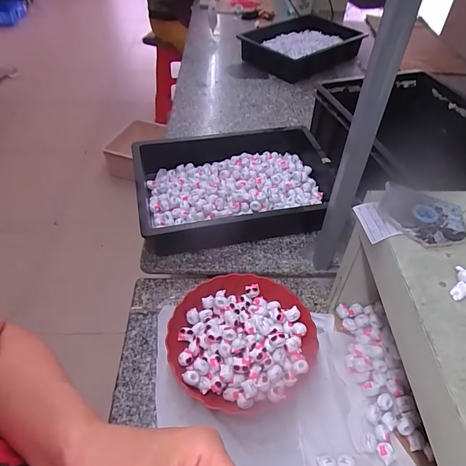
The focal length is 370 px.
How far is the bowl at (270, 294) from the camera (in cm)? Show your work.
Edges: (165, 341), (318, 342)
Actual size ≈ 26.4 cm
Size in the image = √((318 − 165)² + (342 − 341)²) = 153 px
Distance from the camera = focal length × actual size ÷ size in the image = 370 × 26.4 ÷ 153 = 63.8 cm
